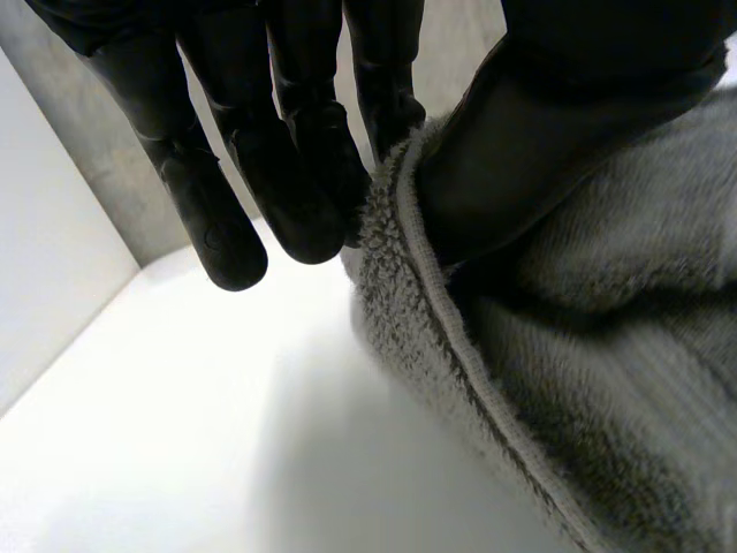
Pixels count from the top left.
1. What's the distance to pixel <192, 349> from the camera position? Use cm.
34.8 centimeters
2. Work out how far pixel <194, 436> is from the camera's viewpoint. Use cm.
25.1 centimeters
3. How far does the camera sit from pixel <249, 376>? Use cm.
28.4 centimeters
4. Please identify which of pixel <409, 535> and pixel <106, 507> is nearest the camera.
pixel <409, 535>
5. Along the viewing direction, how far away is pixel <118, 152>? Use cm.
61.8 centimeters
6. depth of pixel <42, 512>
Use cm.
24.2 centimeters
